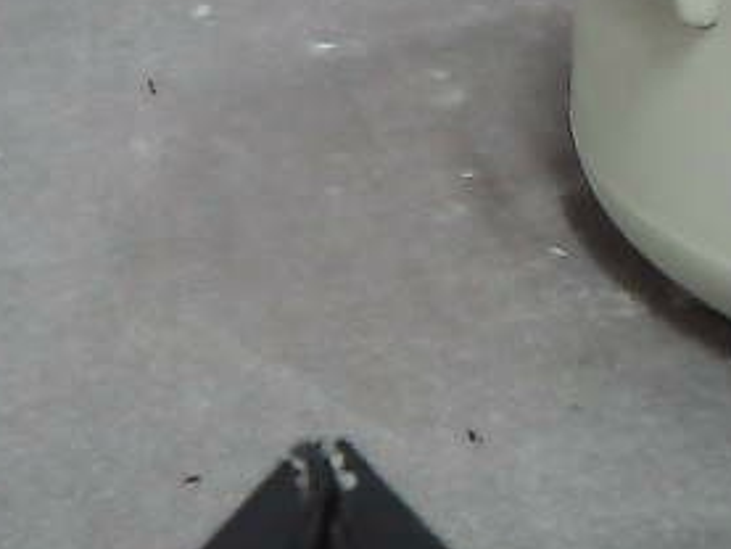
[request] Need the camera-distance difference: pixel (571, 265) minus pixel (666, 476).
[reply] It's 7.8 cm farther away.
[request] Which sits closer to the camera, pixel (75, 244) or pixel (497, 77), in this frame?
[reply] Pixel (75, 244), it seems.
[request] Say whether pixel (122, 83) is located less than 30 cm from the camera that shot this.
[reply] no
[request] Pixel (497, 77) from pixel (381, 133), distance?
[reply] Roughly 6.2 cm.
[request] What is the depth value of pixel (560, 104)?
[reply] Close to 46.3 cm.
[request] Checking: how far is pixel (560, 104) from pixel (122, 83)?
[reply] About 18.9 cm.
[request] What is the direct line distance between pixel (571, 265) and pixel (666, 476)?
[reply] It comes to 9.4 cm.
